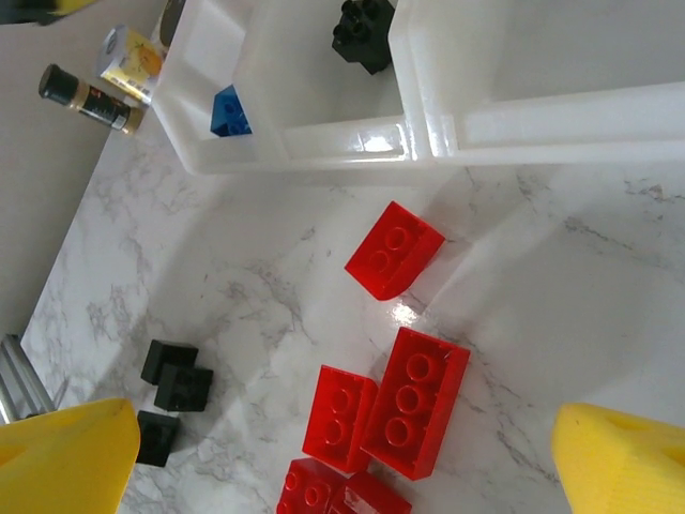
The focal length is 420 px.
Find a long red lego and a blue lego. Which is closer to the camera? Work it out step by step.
Long red lego: at (346, 395), depth ≈ 22.1 cm
Blue lego: at (229, 122), depth ≈ 34.2 cm
Comparison: 22.1 < 34.2
Closer to the camera: long red lego
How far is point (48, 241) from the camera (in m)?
0.631
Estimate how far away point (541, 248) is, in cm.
20.3
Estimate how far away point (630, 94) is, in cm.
15.8
